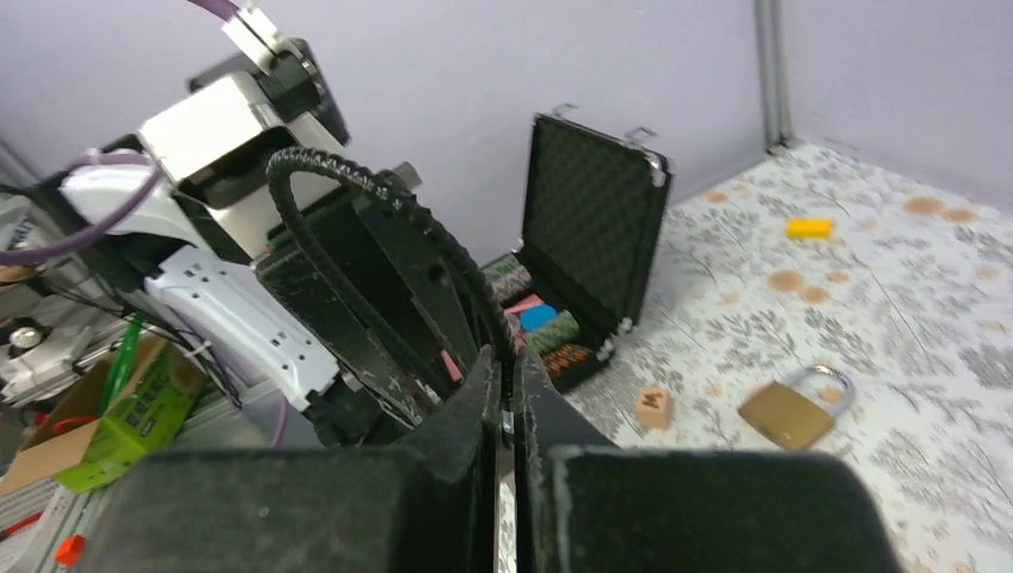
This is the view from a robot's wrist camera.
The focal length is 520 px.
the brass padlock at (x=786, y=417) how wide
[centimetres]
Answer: 5.8 centimetres
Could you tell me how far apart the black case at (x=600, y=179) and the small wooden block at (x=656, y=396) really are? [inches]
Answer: 10.4 inches
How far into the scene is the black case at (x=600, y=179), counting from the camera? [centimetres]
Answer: 62.2 centimetres
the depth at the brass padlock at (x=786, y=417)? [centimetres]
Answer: 47.5 centimetres
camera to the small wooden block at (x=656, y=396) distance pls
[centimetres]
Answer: 52.8 centimetres
